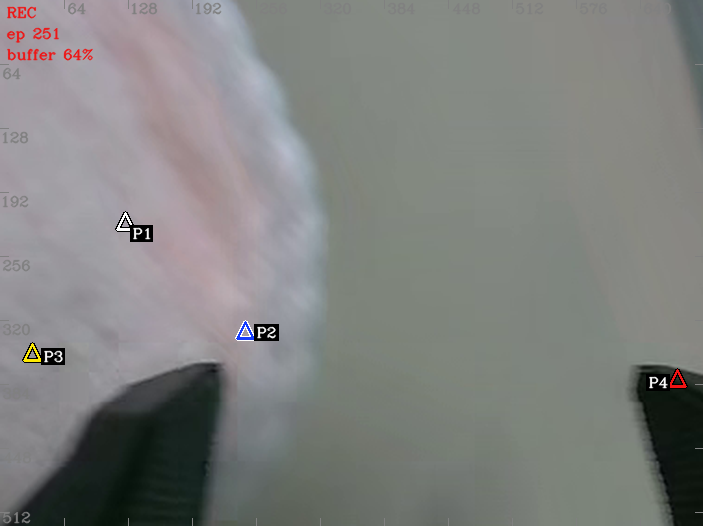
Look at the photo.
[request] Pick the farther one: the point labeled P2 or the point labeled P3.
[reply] The point labeled P2.
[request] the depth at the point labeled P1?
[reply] Approximately 10.5 cm.
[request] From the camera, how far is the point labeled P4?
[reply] Approximately 9.3 cm.
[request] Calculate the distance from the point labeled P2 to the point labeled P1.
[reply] Approximately 2.4 cm.
